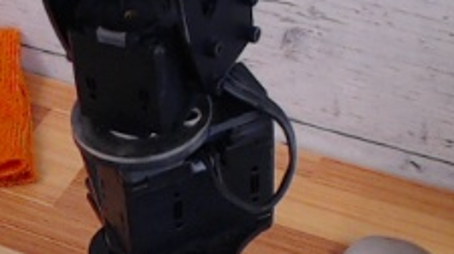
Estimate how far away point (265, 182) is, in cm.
35.6
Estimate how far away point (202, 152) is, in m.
0.341
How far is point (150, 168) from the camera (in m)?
0.331
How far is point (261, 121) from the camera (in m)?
0.341
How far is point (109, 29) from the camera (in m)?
0.314
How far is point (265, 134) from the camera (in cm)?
34.4
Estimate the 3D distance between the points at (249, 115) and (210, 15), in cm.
3.6
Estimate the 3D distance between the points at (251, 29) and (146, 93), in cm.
3.9
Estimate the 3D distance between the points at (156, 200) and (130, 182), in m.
0.012
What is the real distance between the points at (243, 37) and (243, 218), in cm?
5.7
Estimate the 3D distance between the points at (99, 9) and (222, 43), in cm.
3.4
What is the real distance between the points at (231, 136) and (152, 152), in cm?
2.5
